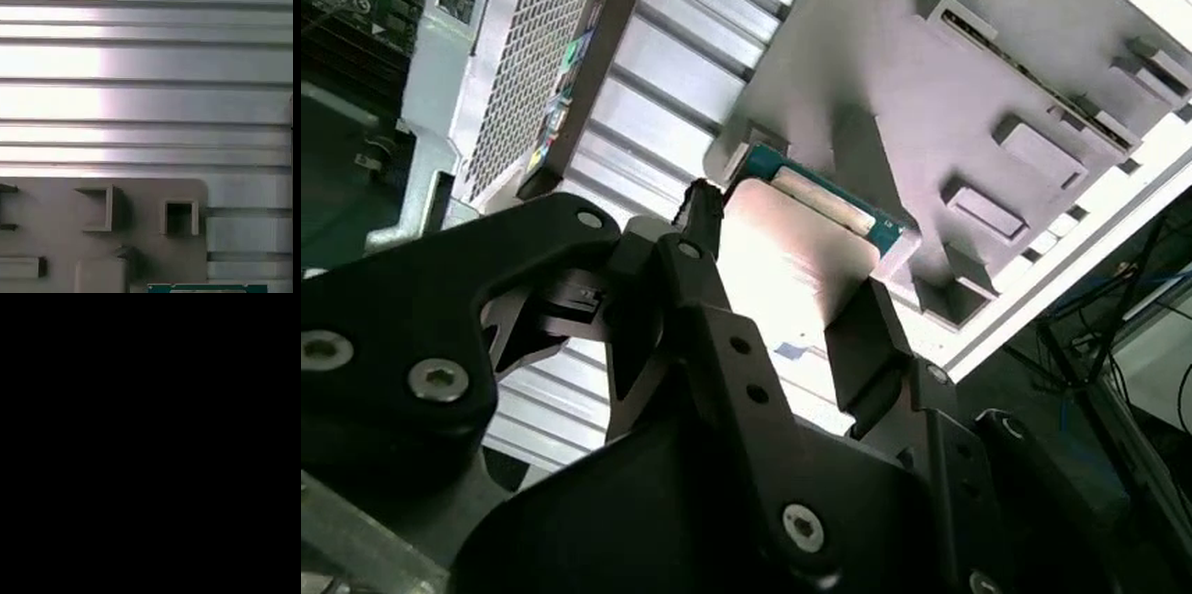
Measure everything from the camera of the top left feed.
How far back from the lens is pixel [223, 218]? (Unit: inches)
14.4 inches
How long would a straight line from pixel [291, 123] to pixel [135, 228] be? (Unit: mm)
168 millimetres
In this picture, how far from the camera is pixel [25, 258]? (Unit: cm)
35.6 centimetres
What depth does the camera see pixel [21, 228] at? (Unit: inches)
14.6 inches
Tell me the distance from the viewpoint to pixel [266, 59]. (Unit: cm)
39.0 centimetres
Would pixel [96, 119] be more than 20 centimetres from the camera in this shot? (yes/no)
yes
